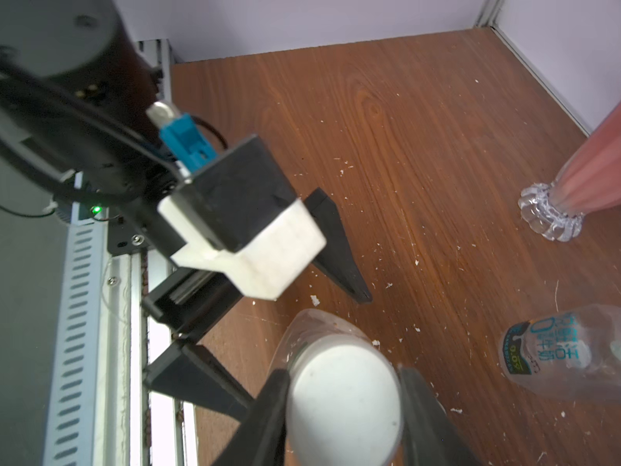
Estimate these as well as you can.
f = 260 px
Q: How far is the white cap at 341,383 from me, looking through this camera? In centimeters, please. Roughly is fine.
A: 9 cm
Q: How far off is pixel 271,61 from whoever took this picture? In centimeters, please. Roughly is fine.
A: 52 cm
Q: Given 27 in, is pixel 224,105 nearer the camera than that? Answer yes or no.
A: yes
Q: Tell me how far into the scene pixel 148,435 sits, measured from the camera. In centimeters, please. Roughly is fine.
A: 27 cm
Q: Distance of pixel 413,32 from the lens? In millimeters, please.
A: 580 mm
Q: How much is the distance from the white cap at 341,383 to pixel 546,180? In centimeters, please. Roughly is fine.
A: 53 cm
